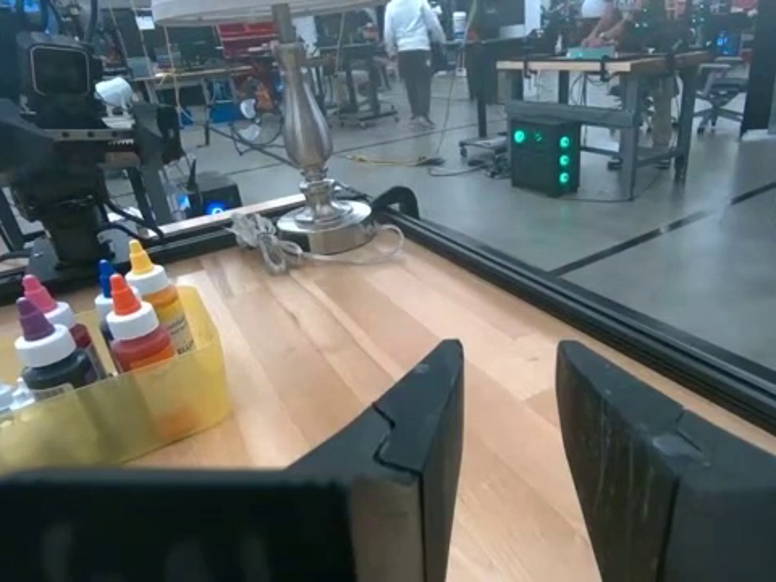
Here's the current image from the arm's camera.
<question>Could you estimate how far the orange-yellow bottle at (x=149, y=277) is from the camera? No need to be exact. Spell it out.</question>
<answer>thirty-five centimetres</answer>
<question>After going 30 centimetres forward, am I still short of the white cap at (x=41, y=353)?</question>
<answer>no</answer>
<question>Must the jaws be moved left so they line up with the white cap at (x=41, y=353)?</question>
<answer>yes</answer>
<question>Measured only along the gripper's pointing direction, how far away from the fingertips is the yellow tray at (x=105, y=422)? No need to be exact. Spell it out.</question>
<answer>eighteen centimetres</answer>
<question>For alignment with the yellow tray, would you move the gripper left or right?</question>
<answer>left</answer>
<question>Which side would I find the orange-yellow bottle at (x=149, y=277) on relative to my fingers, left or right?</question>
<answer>left</answer>
